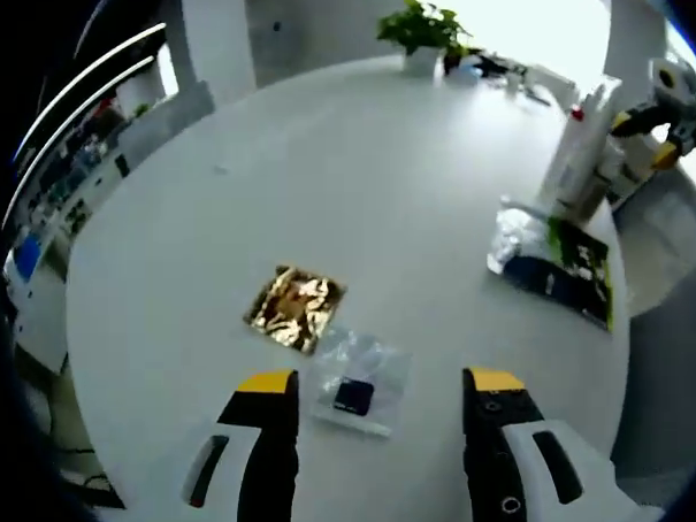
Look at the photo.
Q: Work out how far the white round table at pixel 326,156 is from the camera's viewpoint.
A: approx. 317 mm
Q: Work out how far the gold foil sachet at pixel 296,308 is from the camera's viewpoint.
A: approx. 183 mm
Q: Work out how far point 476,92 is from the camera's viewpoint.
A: approx. 553 mm
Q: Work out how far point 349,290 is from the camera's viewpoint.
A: approx. 188 mm
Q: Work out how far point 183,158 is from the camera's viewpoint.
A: approx. 436 mm
